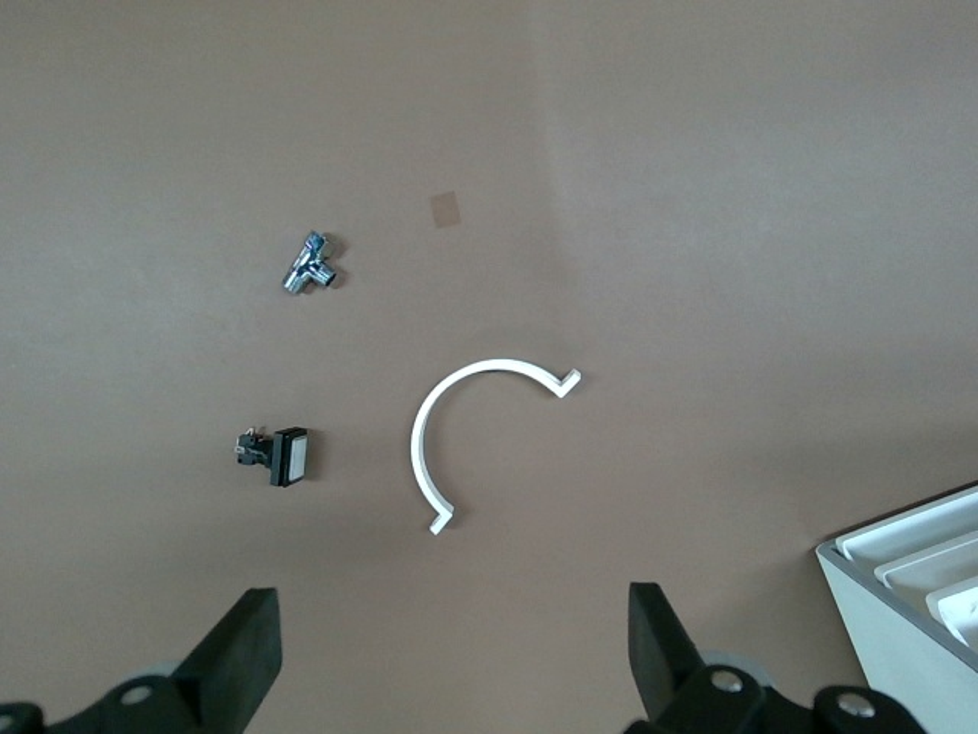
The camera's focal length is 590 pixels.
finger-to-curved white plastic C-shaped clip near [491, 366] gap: 38 cm
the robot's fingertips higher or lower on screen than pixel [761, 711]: higher
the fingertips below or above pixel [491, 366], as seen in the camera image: below
